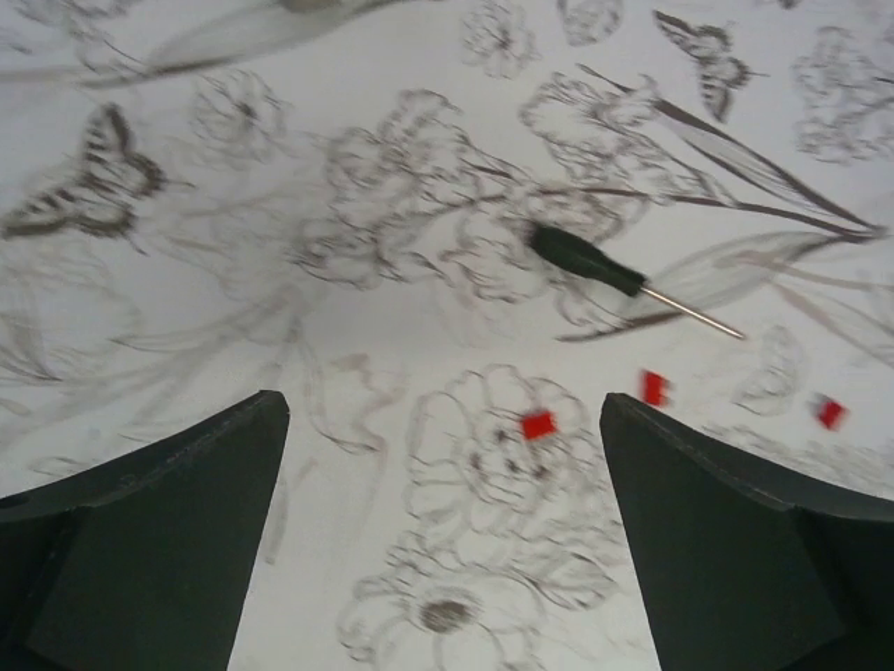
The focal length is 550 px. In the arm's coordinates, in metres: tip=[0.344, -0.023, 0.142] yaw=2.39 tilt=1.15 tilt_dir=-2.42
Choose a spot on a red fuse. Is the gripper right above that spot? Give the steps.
Red fuse: pixel (538, 425)
Spot straight below the gripper: (378, 442)
Offset right in the picture ~ 0.086 m
Offset up in the picture ~ 0.011 m
Picture right, in the arm's axes = (cos(yaw), sin(yaw)) = (cos(2.39), sin(2.39)) = (-0.731, 0.683)
Picture up, in the arm's axes = (-sin(yaw), cos(yaw)) = (-0.683, -0.731)
Move = offset right * picture right + offset up * picture up = 0.086 * (-0.731, 0.683) + 0.011 * (-0.683, -0.731) = (-0.070, 0.051) m
New position = tip + move = (0.344, -0.023) + (-0.070, 0.051) = (0.274, 0.028) m
Length of the move = sqrt((-0.070)**2 + 0.051**2) = 0.087 m
Lined up (within 0.02 m)? 0.087 >= 0.02, so no
